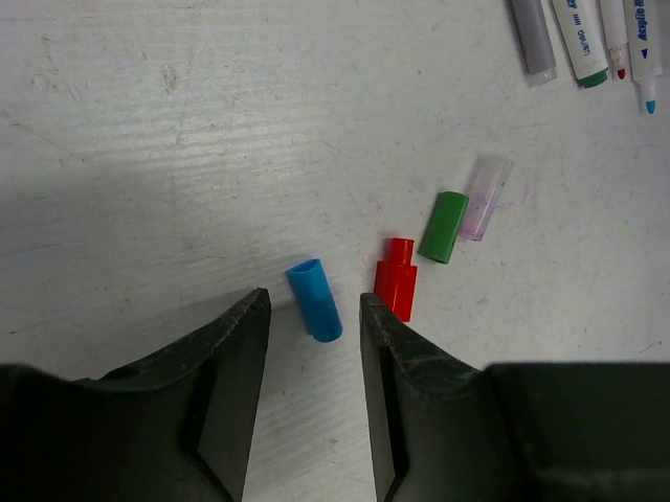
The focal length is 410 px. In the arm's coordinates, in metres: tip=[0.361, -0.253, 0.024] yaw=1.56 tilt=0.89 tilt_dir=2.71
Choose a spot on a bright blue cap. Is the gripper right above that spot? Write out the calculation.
Bright blue cap: at (308, 279)
Going straight down, the gripper lands at: (311, 300)
Gap right in the image ≈ -0.001 m
Gap up in the image ≈ 0.008 m
Image right, in the arm's axes = (cos(yaw), sin(yaw)) = (cos(1.56), sin(1.56)) = (0.011, 1.000)
Image up, in the arm's axes = (-sin(yaw), cos(yaw)) = (-1.000, 0.011)
Move = gap right × image right + gap up × image up = -0.001 × (0.011, 1.000) + 0.008 × (-1.000, 0.011) = (-0.008, -0.001) m
Target = tip + move = (0.361, -0.253) + (-0.008, -0.001) = (0.353, -0.254) m
Distance to move = √((-0.008)² + (-0.001)²) = 0.008 m
Lined up (within 0.02 m)? 0.008 < 0.02, so yes
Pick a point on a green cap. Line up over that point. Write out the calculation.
Green cap: at (450, 208)
Going straight down, the gripper lands at: (311, 300)
Gap right in the image ≈ 0.066 m
Gap up in the image ≈ 0.035 m
Image right, in the arm's axes = (cos(yaw), sin(yaw)) = (cos(1.56), sin(1.56)) = (0.011, 1.000)
Image up, in the arm's axes = (-sin(yaw), cos(yaw)) = (-1.000, 0.011)
Move = gap right × image right + gap up × image up = 0.066 × (0.011, 1.000) + 0.035 × (-1.000, 0.011) = (-0.034, 0.066) m
Target = tip + move = (0.361, -0.253) + (-0.034, 0.066) = (0.327, -0.187) m
Distance to move = √((-0.034)² + 0.066²) = 0.074 m
Already lined up (within 0.02 m)? 0.074 ≥ 0.02, so no
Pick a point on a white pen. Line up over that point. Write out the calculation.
White pen: at (610, 20)
Going straight down, the gripper lands at: (311, 300)
Gap right in the image ≈ 0.172 m
Gap up in the image ≈ 0.134 m
Image right, in the arm's axes = (cos(yaw), sin(yaw)) = (cos(1.56), sin(1.56)) = (0.011, 1.000)
Image up, in the arm's axes = (-sin(yaw), cos(yaw)) = (-1.000, 0.011)
Move = gap right × image right + gap up × image up = 0.172 × (0.011, 1.000) + 0.134 × (-1.000, 0.011) = (-0.132, 0.173) m
Target = tip + move = (0.361, -0.253) + (-0.132, 0.173) = (0.229, -0.080) m
Distance to move = √((-0.132)² + 0.173²) = 0.218 m
Already lined up (within 0.02 m)? 0.218 ≥ 0.02, so no
